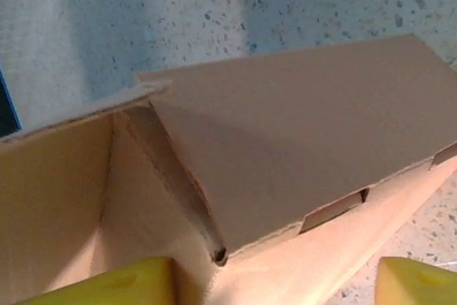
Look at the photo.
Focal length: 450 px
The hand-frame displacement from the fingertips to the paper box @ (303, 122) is 1 centimeter right, 3 centimeters up and 2 centimeters forward.
